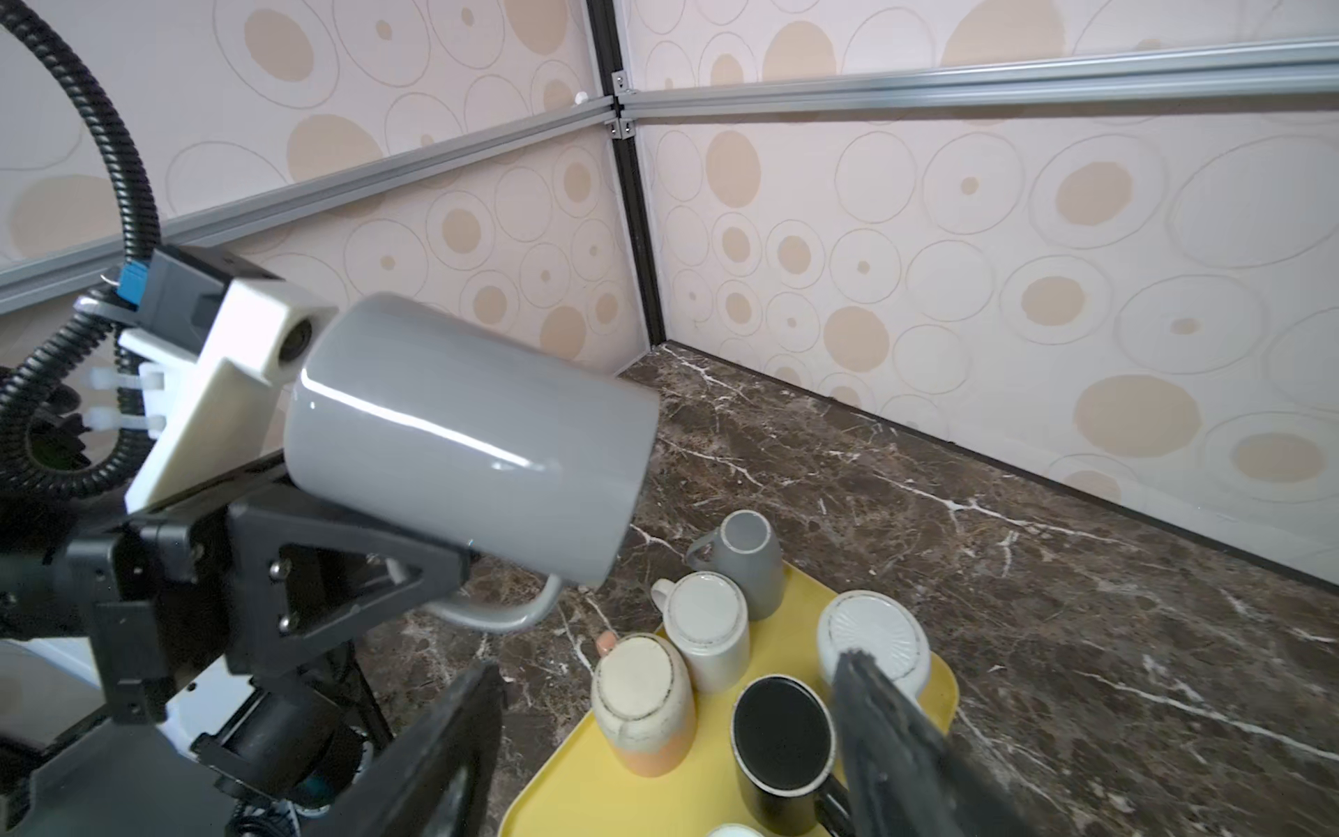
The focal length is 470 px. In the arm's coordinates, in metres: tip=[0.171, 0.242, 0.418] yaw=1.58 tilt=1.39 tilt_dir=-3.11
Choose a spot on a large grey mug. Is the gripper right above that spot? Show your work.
Large grey mug: pixel (464, 441)
Going straight down, the gripper lands: below the image
Error right in the image ~ -0.068 m
Error up in the image ~ 0.080 m
Image right, in the arm's axes = (cos(yaw), sin(yaw)) = (cos(1.58), sin(1.58)) = (-0.009, 1.000)
Image up, in the arm's axes = (-sin(yaw), cos(yaw)) = (-1.000, -0.009)
Move = error right * image right + error up * image up = -0.068 * (-0.009, 1.000) + 0.080 * (-1.000, -0.009) = (-0.079, -0.069) m
New position = tip + move = (0.171, 0.242) + (-0.079, -0.069) = (0.092, 0.173) m
Distance to move = sqrt((-0.079)**2 + (-0.069)**2) = 0.105 m
Lined up (within 0.02 m)? 0.105 >= 0.02, so no
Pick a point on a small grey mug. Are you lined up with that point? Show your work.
Small grey mug: pixel (747, 552)
Going straight down, the gripper lands: below the image
Error right in the image ~ 0.037 m
Error up in the image ~ 0.252 m
Image right, in the arm's axes = (cos(yaw), sin(yaw)) = (cos(1.58), sin(1.58)) = (-0.009, 1.000)
Image up, in the arm's axes = (-sin(yaw), cos(yaw)) = (-1.000, -0.009)
Move = error right * image right + error up * image up = 0.037 * (-0.009, 1.000) + 0.252 * (-1.000, -0.009) = (-0.252, 0.035) m
New position = tip + move = (0.171, 0.242) + (-0.252, 0.035) = (-0.081, 0.277) m
Distance to move = sqrt((-0.252)**2 + 0.035**2) = 0.254 m
Lined up (within 0.02 m)? 0.254 >= 0.02, so no
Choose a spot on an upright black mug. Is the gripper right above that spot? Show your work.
Upright black mug: pixel (783, 731)
Going straight down, the gripper lands: below the image
Error right in the image ~ 0.043 m
Error up in the image ~ 0.104 m
Image right, in the arm's axes = (cos(yaw), sin(yaw)) = (cos(1.58), sin(1.58)) = (-0.009, 1.000)
Image up, in the arm's axes = (-sin(yaw), cos(yaw)) = (-1.000, -0.009)
Move = error right * image right + error up * image up = 0.043 * (-0.009, 1.000) + 0.104 * (-1.000, -0.009) = (-0.104, 0.042) m
New position = tip + move = (0.171, 0.242) + (-0.104, 0.042) = (0.067, 0.284) m
Distance to move = sqrt((-0.104)**2 + 0.042**2) = 0.112 m
Lined up (within 0.02 m)? 0.112 >= 0.02, so no
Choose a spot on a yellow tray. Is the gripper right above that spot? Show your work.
Yellow tray: pixel (565, 790)
Going straight down, the gripper lands: below the image
Error right in the image ~ -0.157 m
Error up in the image ~ 0.105 m
Image right, in the arm's axes = (cos(yaw), sin(yaw)) = (cos(1.58), sin(1.58)) = (-0.009, 1.000)
Image up, in the arm's axes = (-sin(yaw), cos(yaw)) = (-1.000, -0.009)
Move = error right * image right + error up * image up = -0.157 * (-0.009, 1.000) + 0.105 * (-1.000, -0.009) = (-0.104, -0.158) m
New position = tip + move = (0.171, 0.242) + (-0.104, -0.158) = (0.067, 0.084) m
Distance to move = sqrt((-0.104)**2 + (-0.158)**2) = 0.189 m
Lined up (within 0.02 m)? 0.189 >= 0.02, so no
